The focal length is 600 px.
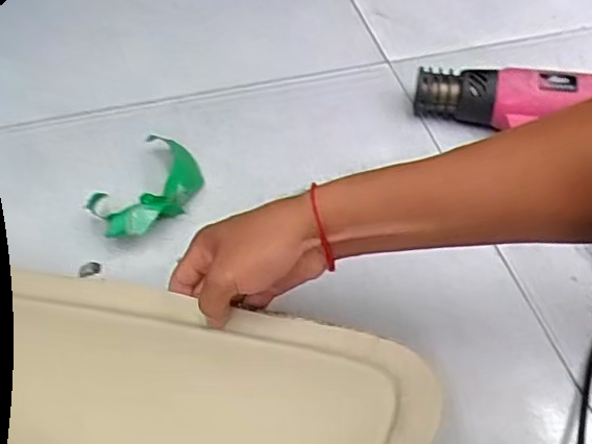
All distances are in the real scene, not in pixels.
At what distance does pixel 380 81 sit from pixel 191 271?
40.4 cm

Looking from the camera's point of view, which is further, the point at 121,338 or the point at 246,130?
the point at 246,130

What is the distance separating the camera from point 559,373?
53.3cm

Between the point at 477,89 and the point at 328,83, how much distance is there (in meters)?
0.18

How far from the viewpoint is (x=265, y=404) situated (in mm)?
441

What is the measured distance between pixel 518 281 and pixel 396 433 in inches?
9.11

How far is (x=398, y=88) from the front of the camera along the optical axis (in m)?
0.76

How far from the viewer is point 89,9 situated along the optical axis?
81.5 centimetres

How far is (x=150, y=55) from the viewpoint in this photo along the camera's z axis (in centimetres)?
88.1

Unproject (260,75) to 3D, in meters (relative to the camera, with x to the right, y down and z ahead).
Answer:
(-0.055, -0.226, 0.931)

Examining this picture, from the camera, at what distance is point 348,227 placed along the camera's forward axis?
40.3cm

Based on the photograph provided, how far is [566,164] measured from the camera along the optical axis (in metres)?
0.36

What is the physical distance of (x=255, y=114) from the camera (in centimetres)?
71.3

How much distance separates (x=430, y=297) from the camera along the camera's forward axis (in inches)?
22.23

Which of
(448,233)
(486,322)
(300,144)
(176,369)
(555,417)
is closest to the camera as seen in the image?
(448,233)

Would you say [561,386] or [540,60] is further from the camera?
[540,60]

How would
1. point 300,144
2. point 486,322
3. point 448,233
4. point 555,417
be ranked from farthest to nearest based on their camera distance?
point 300,144, point 486,322, point 555,417, point 448,233

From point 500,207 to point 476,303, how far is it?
209 mm

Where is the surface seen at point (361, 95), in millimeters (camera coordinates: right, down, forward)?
(80, -155, 742)

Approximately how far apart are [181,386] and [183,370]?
11 mm

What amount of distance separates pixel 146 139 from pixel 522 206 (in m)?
0.43

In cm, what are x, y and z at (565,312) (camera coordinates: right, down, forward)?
(25.4, 8.5, 57.1)

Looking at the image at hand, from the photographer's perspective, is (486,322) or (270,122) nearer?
(486,322)
